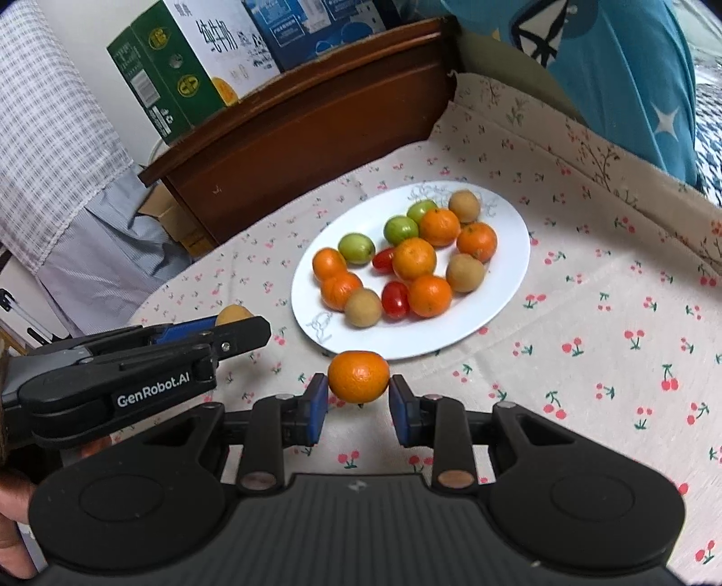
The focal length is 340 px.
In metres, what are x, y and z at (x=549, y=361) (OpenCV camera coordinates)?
(0.115, 0.035, 0.175)

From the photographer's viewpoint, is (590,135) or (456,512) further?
(590,135)

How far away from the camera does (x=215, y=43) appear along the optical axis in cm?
34.1

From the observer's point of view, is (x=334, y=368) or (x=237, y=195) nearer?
(x=334, y=368)

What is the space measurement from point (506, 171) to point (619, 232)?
14.5 cm

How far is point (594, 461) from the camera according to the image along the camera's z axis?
0.172 ft

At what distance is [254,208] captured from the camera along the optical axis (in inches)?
19.03

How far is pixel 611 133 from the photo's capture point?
0.157 meters

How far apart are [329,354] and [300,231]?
191 millimetres

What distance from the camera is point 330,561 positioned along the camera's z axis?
0.038 meters

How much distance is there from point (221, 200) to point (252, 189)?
0.174 ft

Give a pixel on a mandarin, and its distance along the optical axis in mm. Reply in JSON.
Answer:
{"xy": [358, 377], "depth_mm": 143}

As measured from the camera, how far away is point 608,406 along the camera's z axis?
0.139 meters

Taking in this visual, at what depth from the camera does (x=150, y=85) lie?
315 millimetres

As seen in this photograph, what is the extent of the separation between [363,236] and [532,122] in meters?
0.196

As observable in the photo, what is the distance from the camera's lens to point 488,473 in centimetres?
14.6

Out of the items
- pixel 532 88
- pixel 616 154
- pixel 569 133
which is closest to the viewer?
pixel 616 154

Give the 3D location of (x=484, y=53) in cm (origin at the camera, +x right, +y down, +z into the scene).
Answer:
(14.2, -27.8, 27.8)
